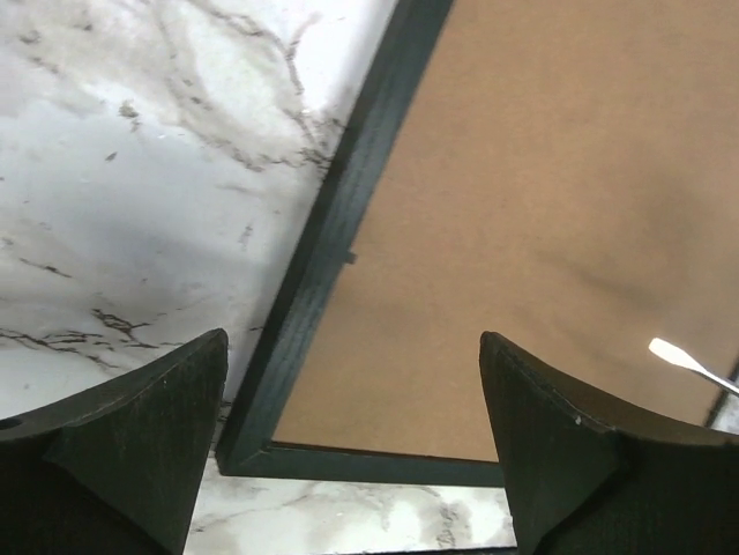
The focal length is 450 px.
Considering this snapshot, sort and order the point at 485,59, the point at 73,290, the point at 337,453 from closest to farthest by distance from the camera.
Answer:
the point at 73,290, the point at 485,59, the point at 337,453

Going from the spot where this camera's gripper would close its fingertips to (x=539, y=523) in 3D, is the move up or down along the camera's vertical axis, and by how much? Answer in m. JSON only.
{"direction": "down", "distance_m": 0.033}

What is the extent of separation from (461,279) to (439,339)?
0.030 meters

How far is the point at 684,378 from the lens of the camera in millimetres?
356

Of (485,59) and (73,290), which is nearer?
(73,290)

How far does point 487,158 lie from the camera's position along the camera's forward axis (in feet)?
0.648

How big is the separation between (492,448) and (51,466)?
0.237 meters

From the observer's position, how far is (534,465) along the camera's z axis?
0.100m

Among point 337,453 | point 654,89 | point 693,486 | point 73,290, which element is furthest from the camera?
point 654,89

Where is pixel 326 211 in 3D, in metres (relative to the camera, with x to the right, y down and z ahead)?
(-0.017, -0.027, 0.168)

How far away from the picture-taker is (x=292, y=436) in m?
0.192

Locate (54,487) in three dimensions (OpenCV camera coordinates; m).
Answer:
(-0.049, 0.032, 0.069)

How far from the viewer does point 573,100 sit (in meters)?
0.211

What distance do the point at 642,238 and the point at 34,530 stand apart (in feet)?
0.991

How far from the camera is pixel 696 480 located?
0.051 m

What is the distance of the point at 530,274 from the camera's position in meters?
0.233

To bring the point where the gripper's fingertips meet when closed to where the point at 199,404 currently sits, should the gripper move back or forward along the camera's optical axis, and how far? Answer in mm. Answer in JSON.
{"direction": "back", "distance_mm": 24}

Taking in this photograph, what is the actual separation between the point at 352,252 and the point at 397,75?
6.7cm

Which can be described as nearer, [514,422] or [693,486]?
[693,486]

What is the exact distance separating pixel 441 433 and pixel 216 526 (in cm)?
11.6

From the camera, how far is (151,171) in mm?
146

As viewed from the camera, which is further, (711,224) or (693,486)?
(711,224)

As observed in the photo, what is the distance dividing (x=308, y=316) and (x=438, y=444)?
113mm

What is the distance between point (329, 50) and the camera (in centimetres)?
16.1

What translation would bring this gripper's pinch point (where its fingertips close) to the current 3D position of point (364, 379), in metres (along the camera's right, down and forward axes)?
(0.003, 0.024, 0.052)

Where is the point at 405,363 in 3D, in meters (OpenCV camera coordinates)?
(0.015, 0.037, 0.210)

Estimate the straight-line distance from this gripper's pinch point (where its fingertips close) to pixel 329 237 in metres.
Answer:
0.043
